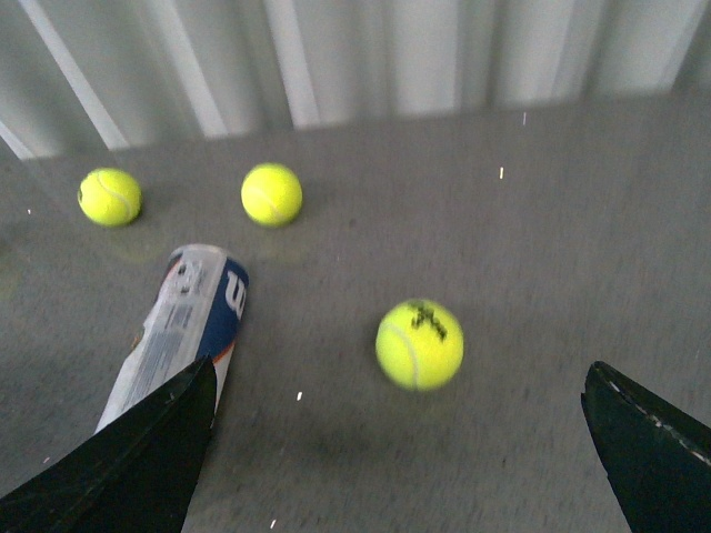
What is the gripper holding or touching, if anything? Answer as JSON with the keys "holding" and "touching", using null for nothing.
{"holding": null, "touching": null}
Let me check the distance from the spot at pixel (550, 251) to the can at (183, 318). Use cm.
34.3
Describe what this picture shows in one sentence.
Three tennis balls and a can lying on its side are on a dark surface in front of a pleated curtain, with two dark gripper fingers at the bottom edges.
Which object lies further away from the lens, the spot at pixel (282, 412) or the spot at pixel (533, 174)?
spot at pixel (533, 174)
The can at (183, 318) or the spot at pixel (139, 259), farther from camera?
spot at pixel (139, 259)
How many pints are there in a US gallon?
There are eight pints in a US gallon.
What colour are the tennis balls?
Bright yellow-green
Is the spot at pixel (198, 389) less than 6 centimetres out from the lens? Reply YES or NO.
NO
